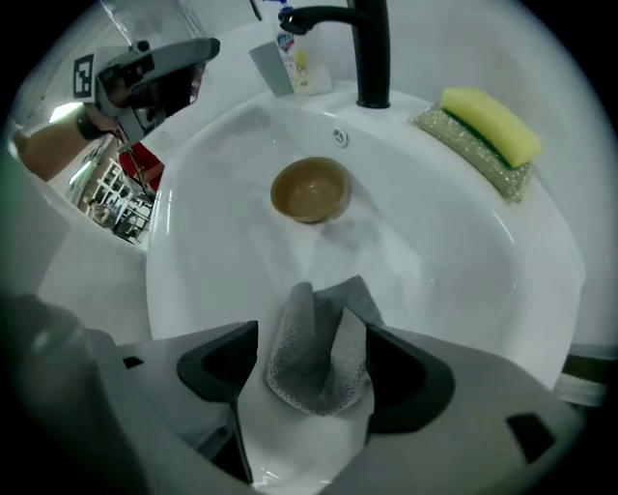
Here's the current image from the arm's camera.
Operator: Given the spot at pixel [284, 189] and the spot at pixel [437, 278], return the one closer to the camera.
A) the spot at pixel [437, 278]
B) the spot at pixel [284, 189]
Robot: A)
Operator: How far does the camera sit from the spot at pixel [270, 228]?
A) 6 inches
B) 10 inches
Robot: B)
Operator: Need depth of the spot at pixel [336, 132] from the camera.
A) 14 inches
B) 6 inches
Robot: B)
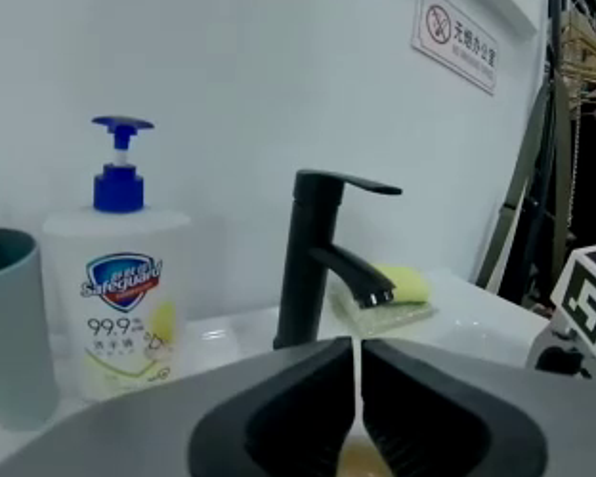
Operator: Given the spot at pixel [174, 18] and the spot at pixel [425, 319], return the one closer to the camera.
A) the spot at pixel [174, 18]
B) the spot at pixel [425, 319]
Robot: A)
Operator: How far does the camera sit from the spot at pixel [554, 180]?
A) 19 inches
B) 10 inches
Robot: A)
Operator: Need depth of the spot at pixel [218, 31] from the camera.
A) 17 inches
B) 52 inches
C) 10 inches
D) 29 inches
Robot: C)
